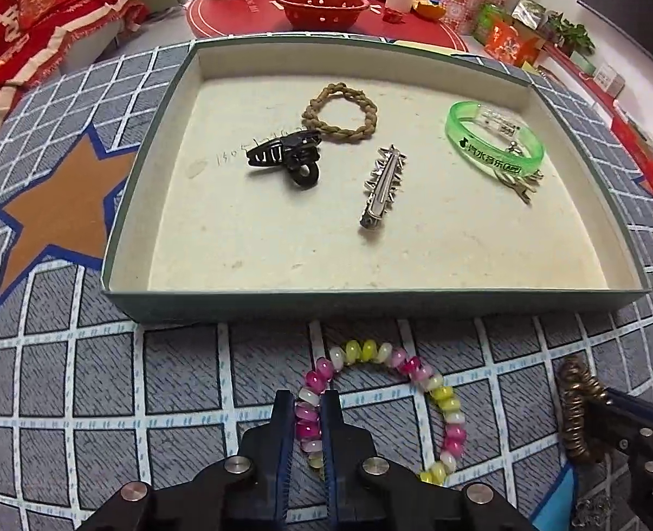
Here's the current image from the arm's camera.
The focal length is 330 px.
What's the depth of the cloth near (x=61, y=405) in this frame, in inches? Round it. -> Estimated at 4 in.
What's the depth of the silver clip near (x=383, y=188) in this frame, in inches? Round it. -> Estimated at 6 in.
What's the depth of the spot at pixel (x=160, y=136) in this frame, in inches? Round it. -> Estimated at 6 in.
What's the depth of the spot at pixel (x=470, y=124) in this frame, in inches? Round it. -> Estimated at 9 in.
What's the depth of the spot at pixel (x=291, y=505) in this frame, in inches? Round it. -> Estimated at 4 in.
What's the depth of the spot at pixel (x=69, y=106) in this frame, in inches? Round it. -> Estimated at 9 in.
